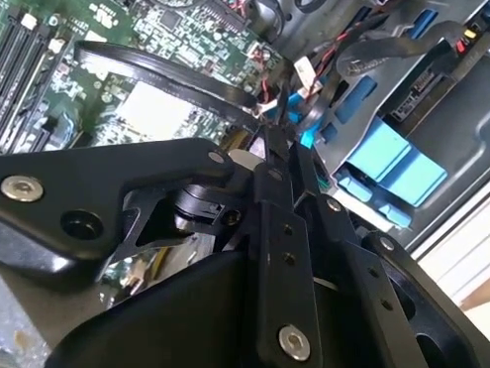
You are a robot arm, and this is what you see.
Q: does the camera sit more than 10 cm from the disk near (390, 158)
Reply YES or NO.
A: YES
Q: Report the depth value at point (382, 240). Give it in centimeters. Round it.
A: 11
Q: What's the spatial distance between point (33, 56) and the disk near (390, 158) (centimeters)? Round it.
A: 25
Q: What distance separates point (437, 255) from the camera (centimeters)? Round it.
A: 45
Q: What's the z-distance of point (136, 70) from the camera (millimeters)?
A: 153
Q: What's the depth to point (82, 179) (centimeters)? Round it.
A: 8
